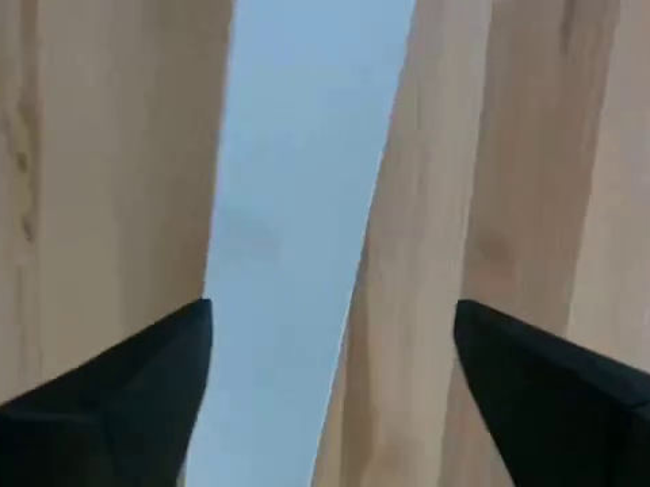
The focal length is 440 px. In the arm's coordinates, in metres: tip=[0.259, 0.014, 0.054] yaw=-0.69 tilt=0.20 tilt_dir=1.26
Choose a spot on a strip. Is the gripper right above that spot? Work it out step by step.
Strip: at (295, 203)
Where the gripper would land: (334, 261)
Error right in the image ≈ -0.016 m
Error up in the image ≈ 0.024 m
Image right, in the arm's axes = (cos(yaw), sin(yaw)) = (cos(-0.69), sin(-0.69)) = (0.771, -0.637)
Image up, in the arm's axes = (-sin(yaw), cos(yaw)) = (0.637, 0.771)
Move = error right * image right + error up * image up = -0.016 * (0.771, -0.637) + 0.024 * (0.637, 0.771) = (0.003, 0.029) m
New position = tip + move = (0.259, 0.014) + (0.003, 0.029) = (0.262, 0.043) m
Length of the move = sqrt(0.003^2 + 0.029^2) = 0.029 m
Lined up (within 0.02 m)? 0.029 >= 0.02, so no
